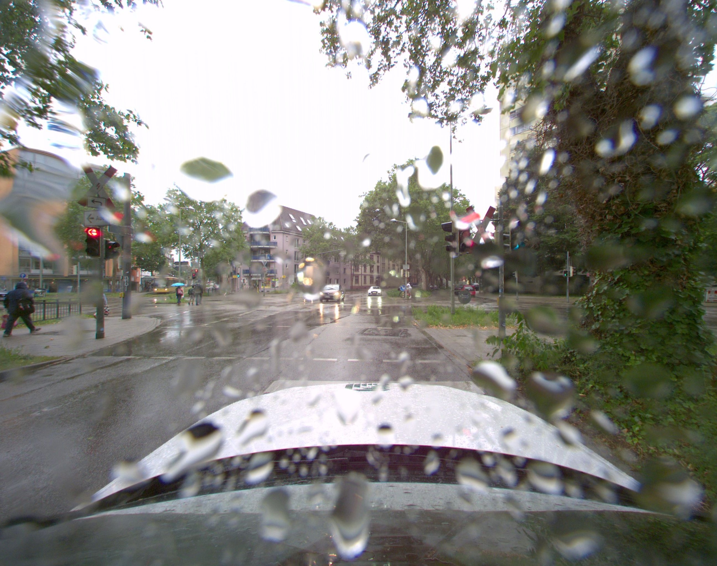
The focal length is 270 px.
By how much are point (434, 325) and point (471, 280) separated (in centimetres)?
262

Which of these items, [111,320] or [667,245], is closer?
[111,320]

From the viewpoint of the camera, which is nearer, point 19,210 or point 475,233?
point 475,233

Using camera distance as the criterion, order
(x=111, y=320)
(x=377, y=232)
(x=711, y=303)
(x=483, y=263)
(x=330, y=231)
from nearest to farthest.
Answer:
(x=111, y=320) < (x=711, y=303) < (x=377, y=232) < (x=483, y=263) < (x=330, y=231)

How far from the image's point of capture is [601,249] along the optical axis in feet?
79.9

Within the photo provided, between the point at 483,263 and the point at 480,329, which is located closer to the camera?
the point at 480,329

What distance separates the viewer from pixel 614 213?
2515 centimetres

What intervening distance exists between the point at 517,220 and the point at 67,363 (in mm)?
10281

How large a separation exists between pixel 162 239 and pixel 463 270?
35.4 meters

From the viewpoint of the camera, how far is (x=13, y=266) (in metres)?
41.1

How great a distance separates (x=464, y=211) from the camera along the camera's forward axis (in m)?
7.03

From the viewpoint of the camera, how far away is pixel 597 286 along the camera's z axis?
38.2m

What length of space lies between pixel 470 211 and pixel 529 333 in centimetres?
400

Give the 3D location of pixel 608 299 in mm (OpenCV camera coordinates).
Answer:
(21631, 1590, 23683)

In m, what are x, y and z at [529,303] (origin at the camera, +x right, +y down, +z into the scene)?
(4.10, 0.53, 6.64)

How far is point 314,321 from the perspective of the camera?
30038 mm

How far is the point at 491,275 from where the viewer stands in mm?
40286

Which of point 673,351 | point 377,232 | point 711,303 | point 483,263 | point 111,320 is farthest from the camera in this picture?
point 483,263

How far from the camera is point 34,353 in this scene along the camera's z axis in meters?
5.51

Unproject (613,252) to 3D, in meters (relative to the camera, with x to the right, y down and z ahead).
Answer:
(22.39, -2.54, 24.03)

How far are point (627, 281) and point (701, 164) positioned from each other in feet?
119

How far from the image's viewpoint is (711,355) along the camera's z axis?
18.9 feet

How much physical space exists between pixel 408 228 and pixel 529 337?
2607 centimetres
